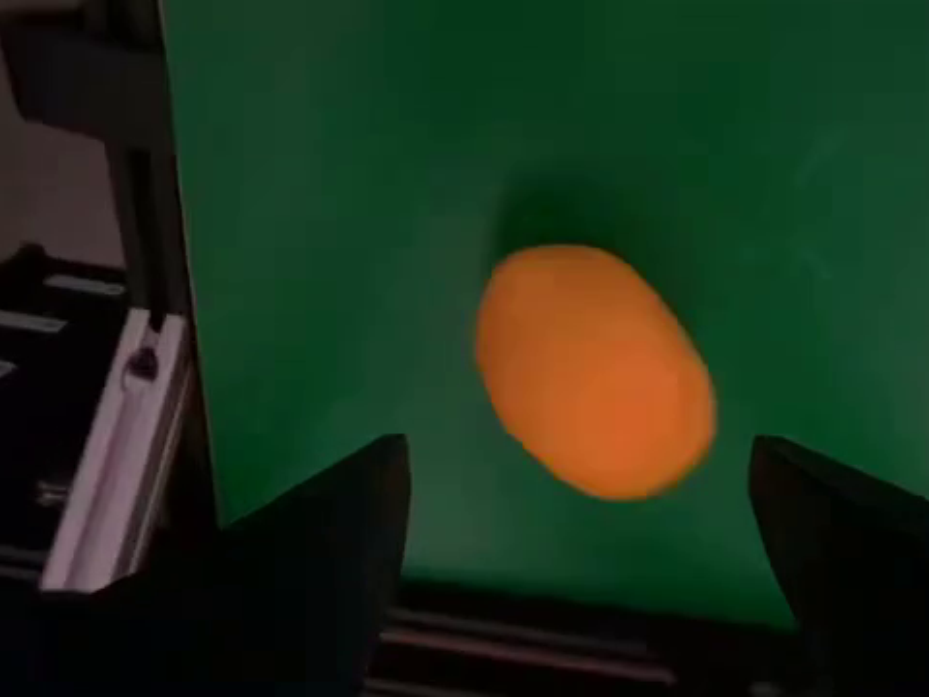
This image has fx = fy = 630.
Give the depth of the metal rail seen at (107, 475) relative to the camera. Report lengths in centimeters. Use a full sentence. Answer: In camera coordinates, the metal rail seen at (107, 475) has a depth of 21.0 cm.
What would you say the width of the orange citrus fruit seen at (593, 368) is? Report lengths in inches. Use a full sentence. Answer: The real-world width of the orange citrus fruit seen at (593, 368) is close to 2.0 in.
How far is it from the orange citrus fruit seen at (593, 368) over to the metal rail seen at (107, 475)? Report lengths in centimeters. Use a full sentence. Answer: Going straight from the orange citrus fruit seen at (593, 368) to the metal rail seen at (107, 475) covers 17.3 cm.
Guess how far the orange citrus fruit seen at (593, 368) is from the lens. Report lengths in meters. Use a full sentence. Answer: From where the picture was taken, the orange citrus fruit seen at (593, 368) is about 0.147 m away.
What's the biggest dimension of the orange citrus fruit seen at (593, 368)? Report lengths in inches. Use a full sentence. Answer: The longest measurement of the orange citrus fruit seen at (593, 368) is around 2.9 in.
